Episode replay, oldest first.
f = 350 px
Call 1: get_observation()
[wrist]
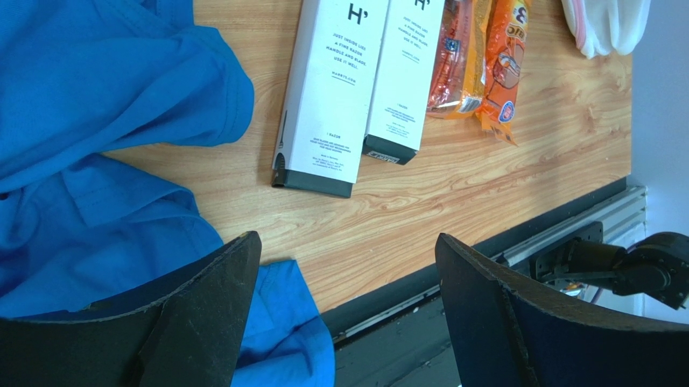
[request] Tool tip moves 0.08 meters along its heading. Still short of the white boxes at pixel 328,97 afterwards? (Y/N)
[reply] Y
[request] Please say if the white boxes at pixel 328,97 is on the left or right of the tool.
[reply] left
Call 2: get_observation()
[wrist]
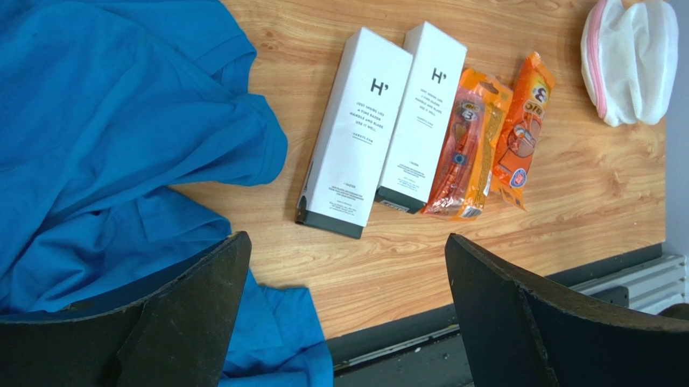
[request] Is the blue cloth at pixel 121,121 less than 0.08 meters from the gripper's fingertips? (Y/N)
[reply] N
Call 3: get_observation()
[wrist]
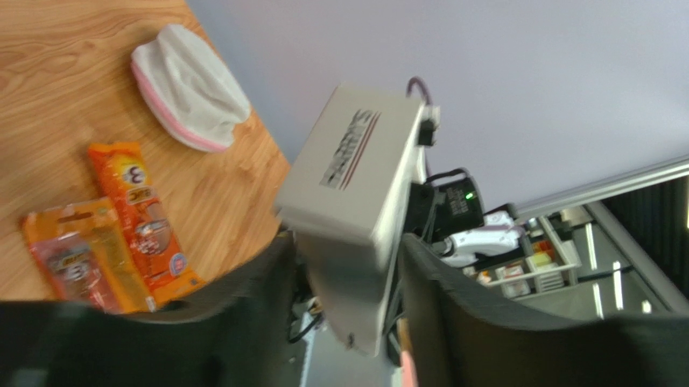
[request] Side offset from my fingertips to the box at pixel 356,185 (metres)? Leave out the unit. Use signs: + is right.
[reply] 0.003
